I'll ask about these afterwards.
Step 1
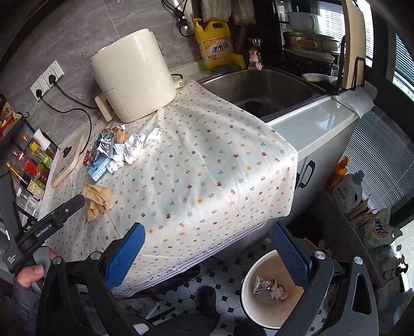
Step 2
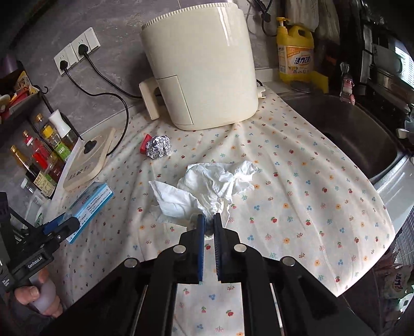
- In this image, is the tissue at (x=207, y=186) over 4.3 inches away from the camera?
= yes
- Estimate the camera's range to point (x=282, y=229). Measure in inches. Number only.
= 6.7
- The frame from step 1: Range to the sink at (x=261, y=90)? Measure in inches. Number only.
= 21.1
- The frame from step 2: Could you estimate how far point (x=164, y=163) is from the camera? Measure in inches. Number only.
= 11.6
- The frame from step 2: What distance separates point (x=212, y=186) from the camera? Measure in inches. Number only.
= 5.8
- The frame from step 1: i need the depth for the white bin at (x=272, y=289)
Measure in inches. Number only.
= 17.0
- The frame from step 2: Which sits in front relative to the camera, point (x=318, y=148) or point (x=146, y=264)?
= point (x=146, y=264)
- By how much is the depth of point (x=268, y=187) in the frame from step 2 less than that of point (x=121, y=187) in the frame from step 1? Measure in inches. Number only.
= 3.0
